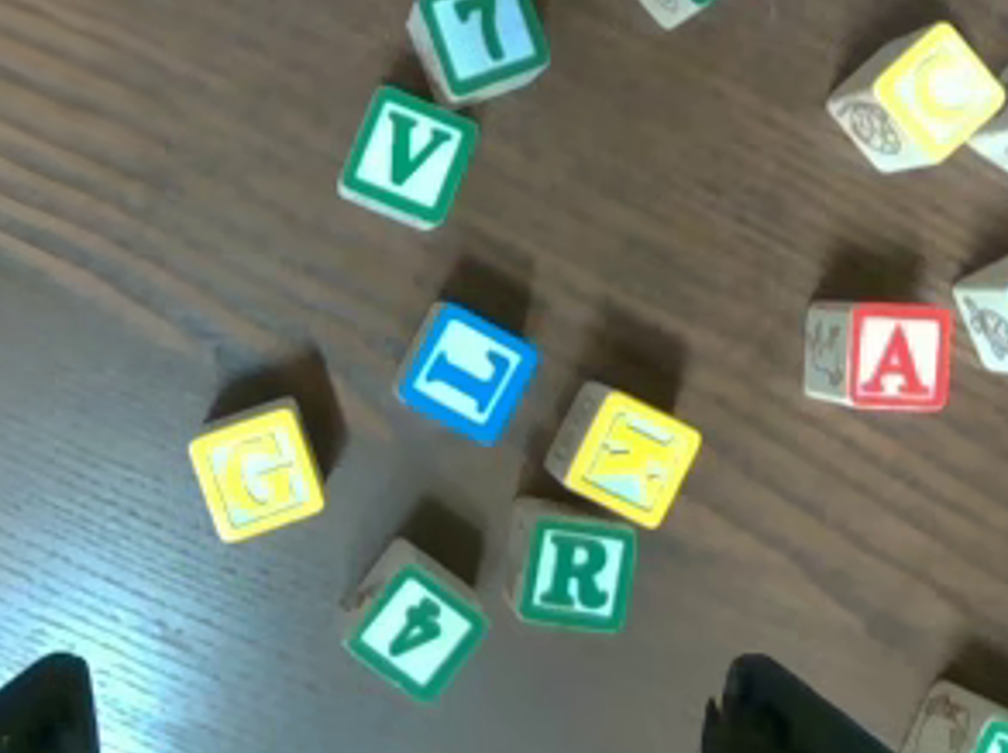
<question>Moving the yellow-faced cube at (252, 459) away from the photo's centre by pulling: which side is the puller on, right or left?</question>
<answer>Left</answer>
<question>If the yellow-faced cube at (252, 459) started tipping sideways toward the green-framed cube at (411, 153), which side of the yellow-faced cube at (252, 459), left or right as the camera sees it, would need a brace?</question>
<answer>Right</answer>
